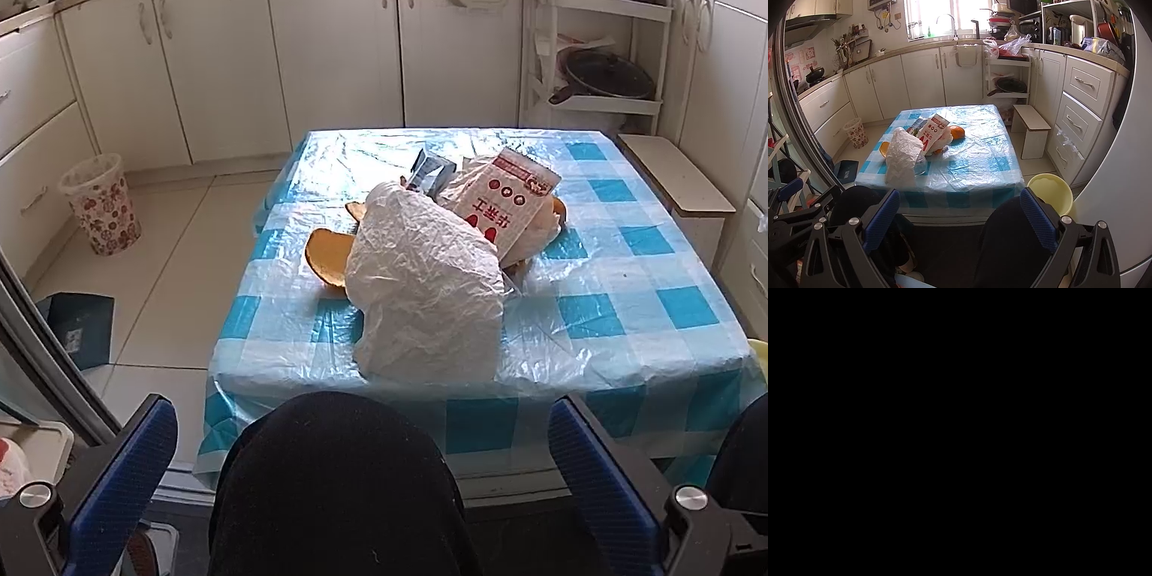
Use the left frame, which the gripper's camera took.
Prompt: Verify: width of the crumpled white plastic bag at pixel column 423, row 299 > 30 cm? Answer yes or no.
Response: no

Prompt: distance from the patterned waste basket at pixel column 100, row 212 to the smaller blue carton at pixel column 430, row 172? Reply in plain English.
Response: 109 cm or so.

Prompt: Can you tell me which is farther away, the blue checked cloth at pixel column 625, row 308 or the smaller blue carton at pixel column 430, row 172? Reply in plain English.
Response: The smaller blue carton is the more distant one.

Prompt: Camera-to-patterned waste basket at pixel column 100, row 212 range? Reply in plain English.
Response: Looks like 119 cm.

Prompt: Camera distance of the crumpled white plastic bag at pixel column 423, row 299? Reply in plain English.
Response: Roughly 34 cm from the viewpoint.

